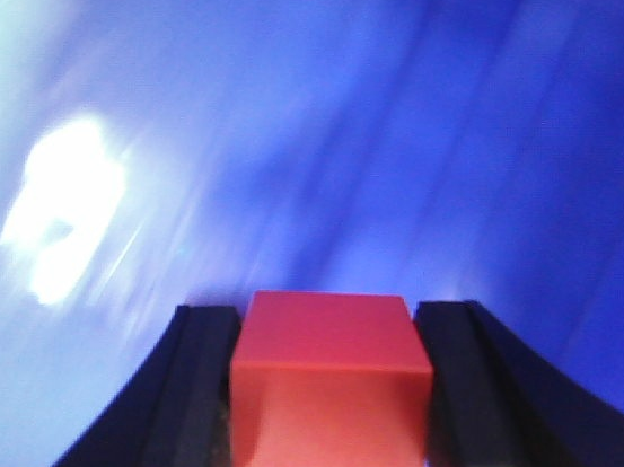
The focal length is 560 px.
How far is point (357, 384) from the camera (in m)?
0.090
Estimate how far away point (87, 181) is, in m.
0.234
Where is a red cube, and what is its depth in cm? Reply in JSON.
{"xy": [331, 385], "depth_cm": 9.0}
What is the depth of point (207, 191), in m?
0.242
